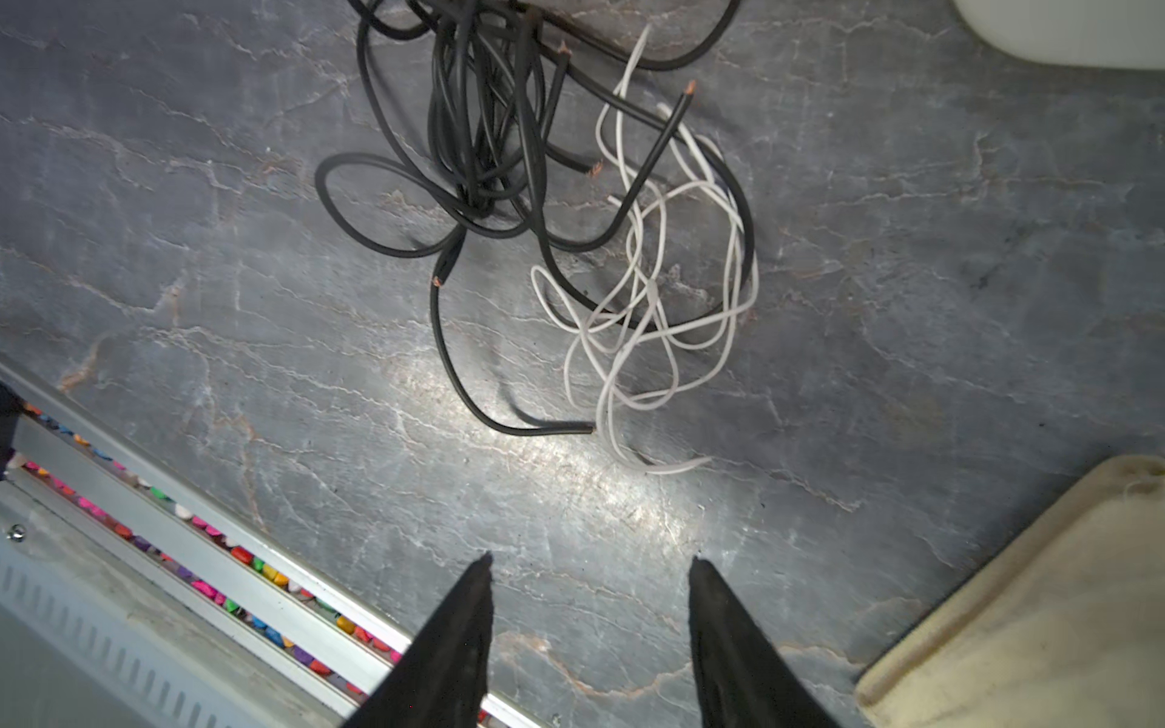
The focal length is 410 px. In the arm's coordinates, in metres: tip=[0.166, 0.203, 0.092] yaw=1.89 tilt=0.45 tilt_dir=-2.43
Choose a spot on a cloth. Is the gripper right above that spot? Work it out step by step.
Cloth: at (1040, 599)
Going straight down, the gripper lands at: (618, 465)
Error right in the picture ≈ 0.147 m
Error up in the picture ≈ -0.034 m
Picture right, in the arm's axes = (cos(yaw), sin(yaw)) = (cos(1.89), sin(1.89)) = (-0.314, 0.949)
Picture up, in the arm's axes = (-sin(yaw), cos(yaw)) = (-0.949, -0.314)
Move = error right * picture right + error up * picture up = 0.147 * (-0.314, 0.949) + (-0.034) * (-0.949, -0.314) = (-0.014, 0.150) m
Goal = tip + move = (0.166, 0.203) + (-0.014, 0.150) = (0.152, 0.353) m
Distance to move = sqrt((-0.014)^2 + 0.150^2) = 0.151 m
Lined up (within 0.02 m)? 0.151 >= 0.02, so no
